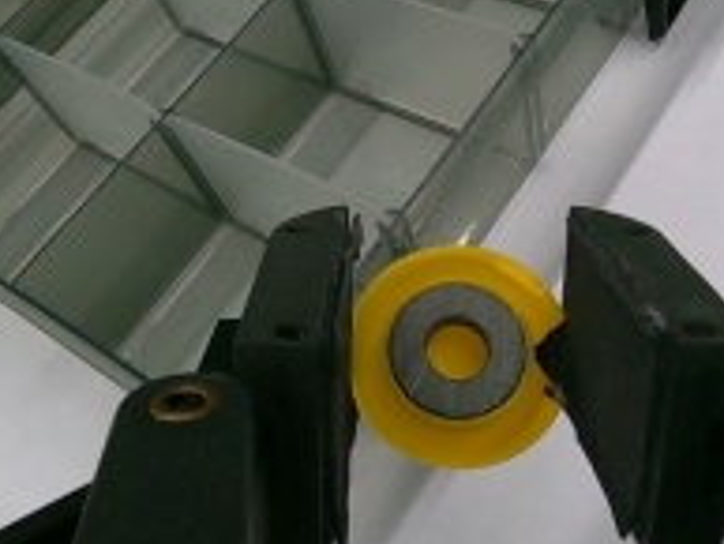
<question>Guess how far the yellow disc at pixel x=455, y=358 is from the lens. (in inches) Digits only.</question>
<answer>3.7</answer>
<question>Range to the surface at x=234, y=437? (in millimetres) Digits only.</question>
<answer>68</answer>
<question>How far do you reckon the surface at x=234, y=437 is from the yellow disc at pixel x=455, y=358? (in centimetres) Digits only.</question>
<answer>3.4</answer>
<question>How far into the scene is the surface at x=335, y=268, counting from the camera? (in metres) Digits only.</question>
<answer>0.092</answer>
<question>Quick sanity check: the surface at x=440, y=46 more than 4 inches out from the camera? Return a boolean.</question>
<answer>True</answer>
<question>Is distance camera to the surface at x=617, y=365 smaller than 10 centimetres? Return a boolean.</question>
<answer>True</answer>
